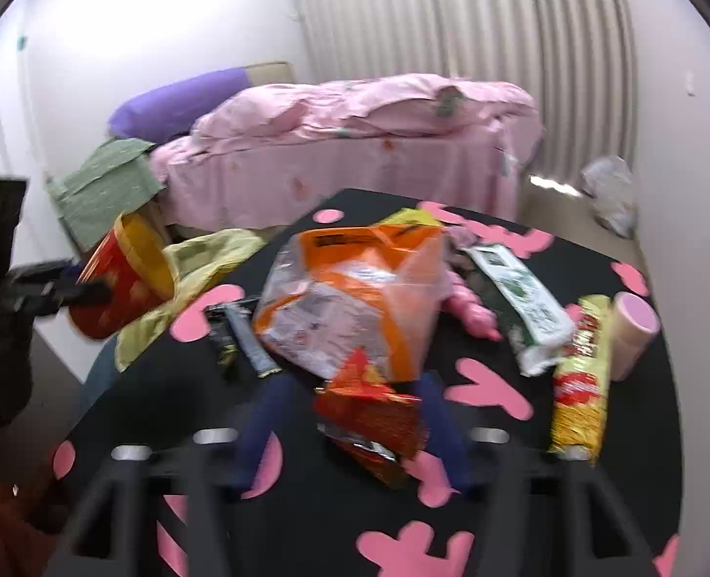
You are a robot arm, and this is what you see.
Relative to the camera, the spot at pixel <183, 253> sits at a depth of 48 centimetres.
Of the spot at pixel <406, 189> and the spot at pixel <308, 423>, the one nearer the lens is the spot at pixel <308, 423>.
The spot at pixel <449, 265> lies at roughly 30 centimetres from the camera.
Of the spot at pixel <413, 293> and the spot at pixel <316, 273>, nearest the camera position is the spot at pixel <413, 293>.
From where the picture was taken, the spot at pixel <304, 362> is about 22 centimetres away.
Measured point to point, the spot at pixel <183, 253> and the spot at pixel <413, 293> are 45 centimetres apart.
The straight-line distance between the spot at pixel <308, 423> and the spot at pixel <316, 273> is 12 centimetres.
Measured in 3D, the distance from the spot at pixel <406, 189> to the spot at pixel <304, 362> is 49 centimetres.
